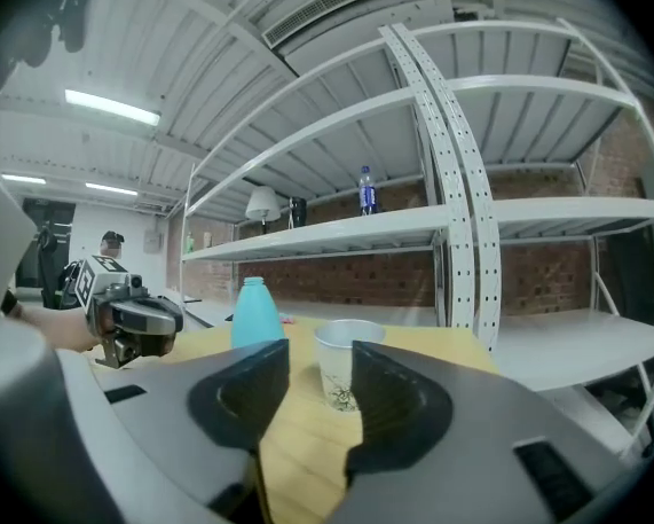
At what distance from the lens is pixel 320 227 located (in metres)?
0.53

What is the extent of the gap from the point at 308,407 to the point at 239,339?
116 mm

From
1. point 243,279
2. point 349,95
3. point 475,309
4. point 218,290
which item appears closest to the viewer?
point 475,309

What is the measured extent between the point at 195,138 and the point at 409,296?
3306mm

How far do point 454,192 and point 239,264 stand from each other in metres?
2.02

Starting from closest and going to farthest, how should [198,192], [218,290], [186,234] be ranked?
1. [186,234]
2. [218,290]
3. [198,192]

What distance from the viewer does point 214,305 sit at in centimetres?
116.0

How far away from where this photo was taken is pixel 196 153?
2.03m

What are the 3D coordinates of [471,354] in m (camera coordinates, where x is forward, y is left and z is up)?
(0.221, -0.239, -0.155)

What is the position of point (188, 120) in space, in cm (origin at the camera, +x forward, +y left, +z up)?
(149.9, 183.2, 186.2)

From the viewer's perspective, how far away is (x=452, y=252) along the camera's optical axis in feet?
1.12

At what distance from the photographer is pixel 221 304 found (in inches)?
47.35

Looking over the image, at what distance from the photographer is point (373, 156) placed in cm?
74.7

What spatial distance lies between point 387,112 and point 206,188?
11.087 ft

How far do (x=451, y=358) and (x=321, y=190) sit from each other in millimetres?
1161

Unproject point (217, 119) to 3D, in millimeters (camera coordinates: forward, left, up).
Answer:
(1626, 1434, 1858)

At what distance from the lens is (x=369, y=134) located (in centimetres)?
60.8

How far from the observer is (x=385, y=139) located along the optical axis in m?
0.63

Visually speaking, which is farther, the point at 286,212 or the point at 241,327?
the point at 286,212

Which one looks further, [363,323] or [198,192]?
[198,192]

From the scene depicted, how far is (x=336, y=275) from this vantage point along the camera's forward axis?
1.22m

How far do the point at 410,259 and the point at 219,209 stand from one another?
1508mm

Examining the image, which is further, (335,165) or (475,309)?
(335,165)
